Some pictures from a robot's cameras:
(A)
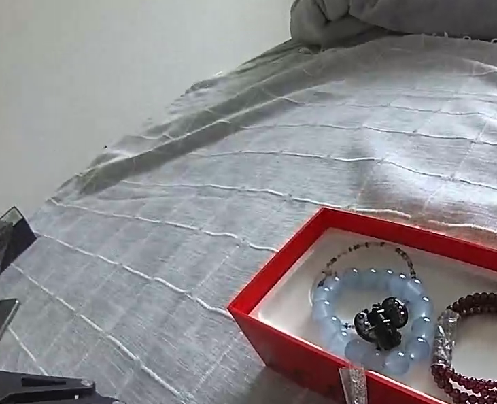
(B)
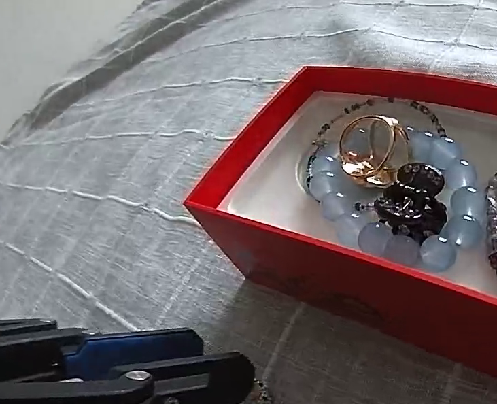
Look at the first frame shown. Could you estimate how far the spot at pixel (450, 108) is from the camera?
About 45.4 cm
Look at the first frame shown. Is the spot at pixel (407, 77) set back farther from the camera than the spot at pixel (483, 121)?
Yes
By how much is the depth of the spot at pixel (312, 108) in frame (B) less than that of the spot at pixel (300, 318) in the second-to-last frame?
3.0 cm
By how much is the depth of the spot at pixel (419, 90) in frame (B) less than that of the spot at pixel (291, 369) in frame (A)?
5.2 cm
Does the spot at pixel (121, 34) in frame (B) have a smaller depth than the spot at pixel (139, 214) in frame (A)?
No
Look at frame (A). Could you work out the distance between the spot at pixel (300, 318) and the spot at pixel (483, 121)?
About 32.2 cm
